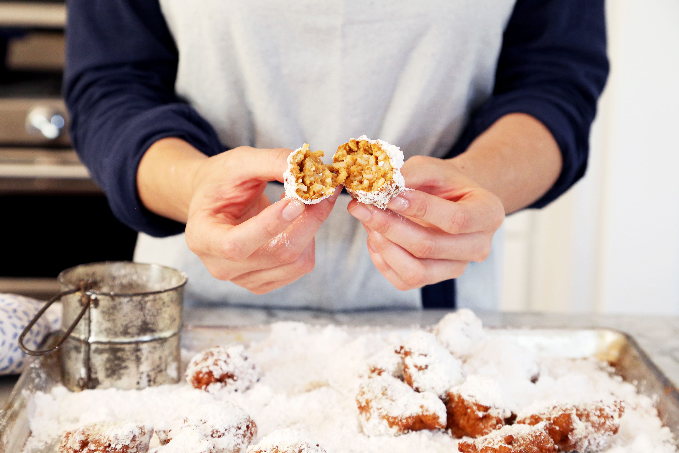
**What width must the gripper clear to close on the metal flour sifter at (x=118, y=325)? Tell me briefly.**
The span of the metal flour sifter at (x=118, y=325) from edge to edge is 8.5 centimetres.

